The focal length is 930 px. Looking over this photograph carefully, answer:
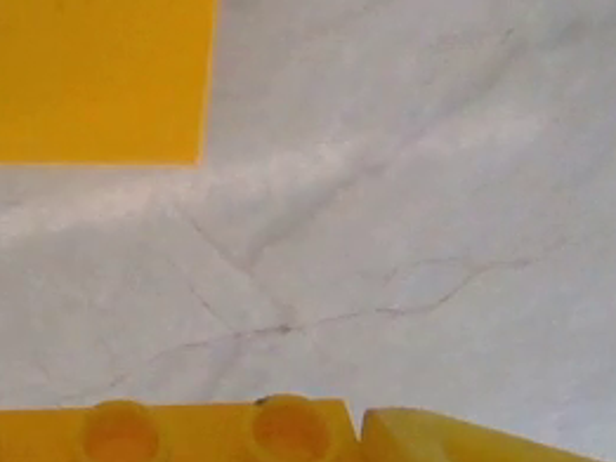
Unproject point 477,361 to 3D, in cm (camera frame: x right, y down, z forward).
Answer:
(3.4, 2.7, 21.0)

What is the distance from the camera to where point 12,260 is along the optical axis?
163 mm

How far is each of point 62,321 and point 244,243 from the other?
0.037 metres

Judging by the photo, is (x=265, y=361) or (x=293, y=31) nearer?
(x=293, y=31)

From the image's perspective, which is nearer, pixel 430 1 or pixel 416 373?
pixel 430 1

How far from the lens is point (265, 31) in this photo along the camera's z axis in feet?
0.520

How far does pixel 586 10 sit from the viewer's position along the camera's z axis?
0.178 metres

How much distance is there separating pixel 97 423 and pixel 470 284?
12.5 centimetres

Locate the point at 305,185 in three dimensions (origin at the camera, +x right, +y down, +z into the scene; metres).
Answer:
(-0.001, -0.009, 0.176)

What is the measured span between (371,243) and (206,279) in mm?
33

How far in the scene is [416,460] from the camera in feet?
0.272

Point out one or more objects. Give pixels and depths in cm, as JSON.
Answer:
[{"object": "small yellow lego", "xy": [76, 62], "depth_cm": 13.4}]

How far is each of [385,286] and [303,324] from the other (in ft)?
0.059

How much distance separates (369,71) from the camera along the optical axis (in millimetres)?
169

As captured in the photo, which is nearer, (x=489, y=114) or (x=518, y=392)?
(x=489, y=114)

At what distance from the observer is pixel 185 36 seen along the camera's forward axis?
0.138 meters

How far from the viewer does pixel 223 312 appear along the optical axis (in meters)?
0.183

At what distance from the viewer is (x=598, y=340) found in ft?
0.714
